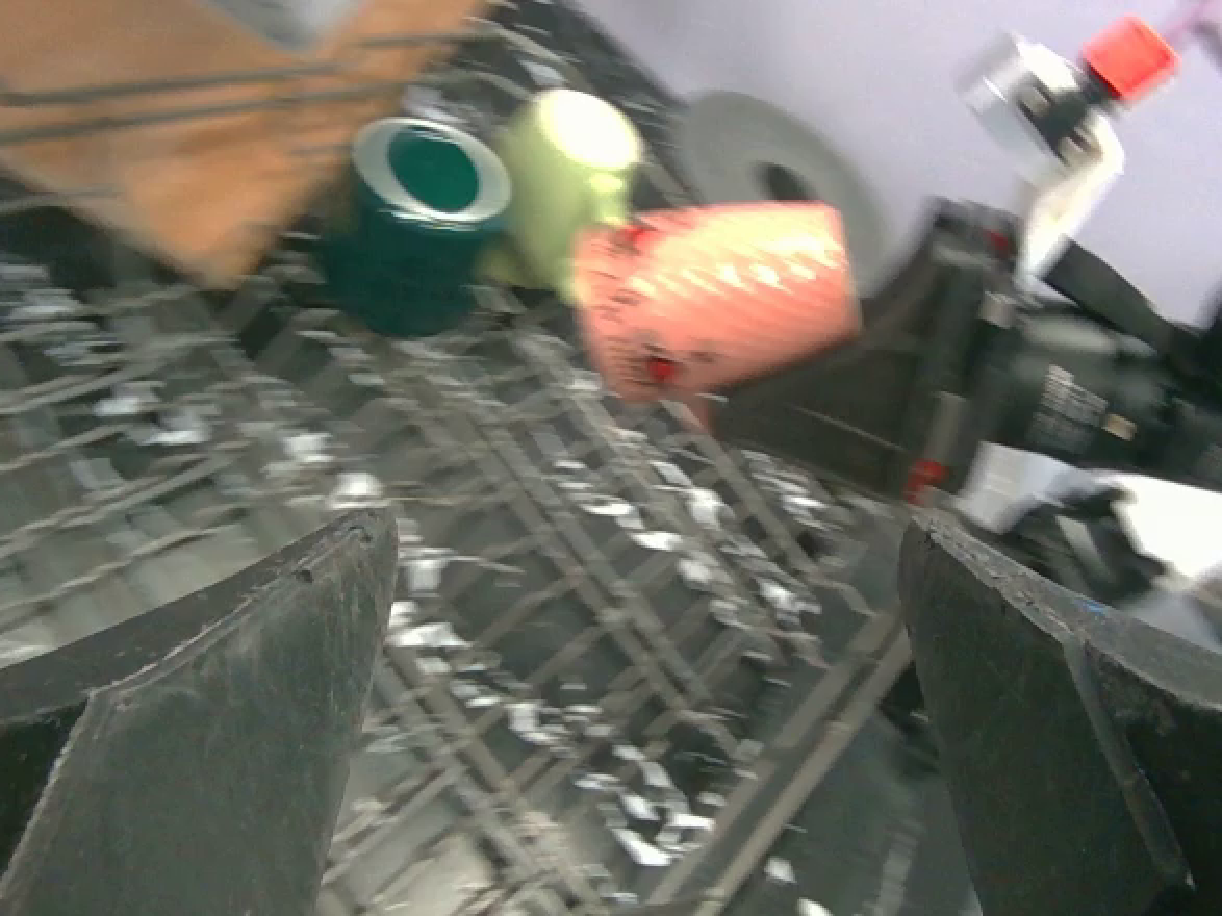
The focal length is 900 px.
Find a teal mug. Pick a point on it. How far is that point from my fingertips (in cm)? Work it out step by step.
Where the fingertips would meet: at (643, 532), depth ≈ 14.9 cm
Teal mug: at (413, 223), depth ≈ 43.1 cm
Forward = object depth - fingertip depth = 43.1 - 14.9 = 28.2 cm
Right of the fingertips ≈ -11.5 cm
Down from the fingertips ≈ -11.4 cm
Straight-line distance = √(forward² + right² + down²) = √(28.2² + (-11.5)² + (-11.4)²) = 32.5 cm
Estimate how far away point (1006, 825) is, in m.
0.104
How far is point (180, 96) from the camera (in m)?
0.498
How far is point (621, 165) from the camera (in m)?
0.511
